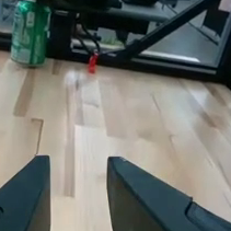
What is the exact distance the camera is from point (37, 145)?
1.376 ft

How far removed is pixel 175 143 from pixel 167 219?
0.439m

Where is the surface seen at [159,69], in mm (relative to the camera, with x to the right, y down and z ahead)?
(87, -96, 771)

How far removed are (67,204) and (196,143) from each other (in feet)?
0.792

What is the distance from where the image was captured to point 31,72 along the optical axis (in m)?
0.625

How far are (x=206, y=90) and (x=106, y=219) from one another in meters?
0.469

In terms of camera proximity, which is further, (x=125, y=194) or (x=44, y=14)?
(x=44, y=14)

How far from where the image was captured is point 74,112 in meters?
0.523

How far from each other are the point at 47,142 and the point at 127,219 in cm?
35.2

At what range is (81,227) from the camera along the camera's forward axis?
1.038 ft

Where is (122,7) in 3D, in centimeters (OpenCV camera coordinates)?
(1.5, -32.6, 108.4)

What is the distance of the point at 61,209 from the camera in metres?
0.330

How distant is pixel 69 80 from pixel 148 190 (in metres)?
0.559

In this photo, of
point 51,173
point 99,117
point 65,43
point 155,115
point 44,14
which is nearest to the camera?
point 51,173

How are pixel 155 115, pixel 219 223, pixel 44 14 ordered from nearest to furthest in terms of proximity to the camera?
pixel 219 223, pixel 155 115, pixel 44 14

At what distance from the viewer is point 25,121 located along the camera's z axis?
0.466 meters

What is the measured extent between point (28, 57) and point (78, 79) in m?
0.101

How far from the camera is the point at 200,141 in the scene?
52.5cm

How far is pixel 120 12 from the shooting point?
3.371ft

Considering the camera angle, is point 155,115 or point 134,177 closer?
point 134,177

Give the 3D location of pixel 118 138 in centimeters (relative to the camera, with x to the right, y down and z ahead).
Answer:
(0.2, 3.0, 48.0)

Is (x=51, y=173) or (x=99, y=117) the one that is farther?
(x=99, y=117)

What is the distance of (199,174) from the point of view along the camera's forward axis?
0.444 meters
